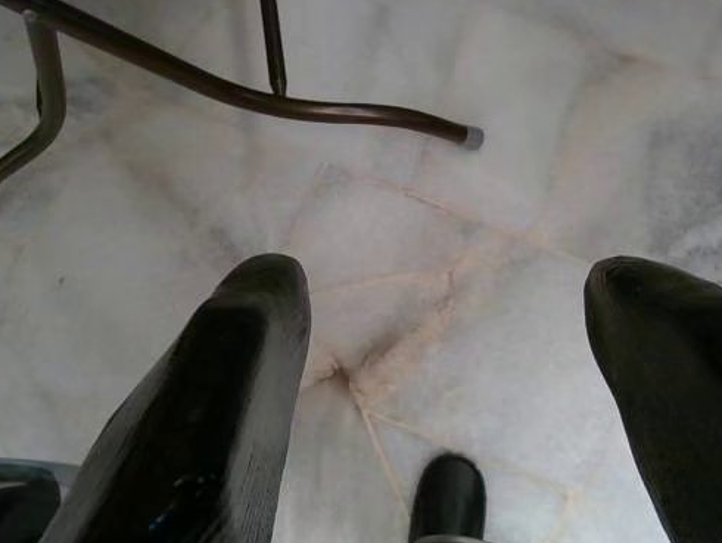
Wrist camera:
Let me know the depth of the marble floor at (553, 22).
It's 0.713 metres away.
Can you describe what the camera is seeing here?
The camera looks down at a pale, veined stone floor with brownish lines running across it. Two dark gripper fingers reach in from the lower left and right, and a smaller dark rounded shape pokes up at the bottom edge. A dark metal tube frame stretches across the upper left.
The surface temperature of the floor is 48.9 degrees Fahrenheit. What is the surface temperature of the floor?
The floor's surface temperature is 48.9 degrees Fahrenheit.
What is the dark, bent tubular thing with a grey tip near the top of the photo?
It looks like part of a metal frame, perhaps the leg of a chair or stand, with a grey cap on its end.
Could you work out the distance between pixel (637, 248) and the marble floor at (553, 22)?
Straight line: 0.297 metres.
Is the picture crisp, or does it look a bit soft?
It looks a bit soft, with fine details slightly blurred.
